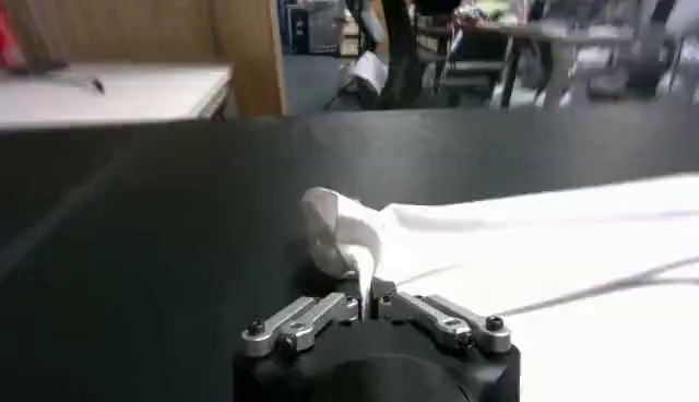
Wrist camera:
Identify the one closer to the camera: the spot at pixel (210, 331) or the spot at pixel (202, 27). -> It's the spot at pixel (210, 331).
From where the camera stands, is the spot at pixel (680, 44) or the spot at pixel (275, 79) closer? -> I'd say the spot at pixel (275, 79).
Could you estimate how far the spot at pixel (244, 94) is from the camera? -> 109.7 centimeters or so.
